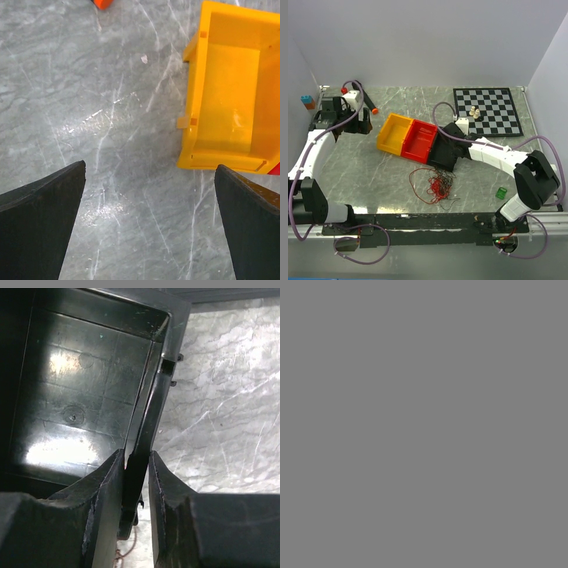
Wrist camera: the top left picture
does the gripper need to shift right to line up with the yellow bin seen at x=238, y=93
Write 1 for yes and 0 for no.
1
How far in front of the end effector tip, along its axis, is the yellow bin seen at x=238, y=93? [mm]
172 mm
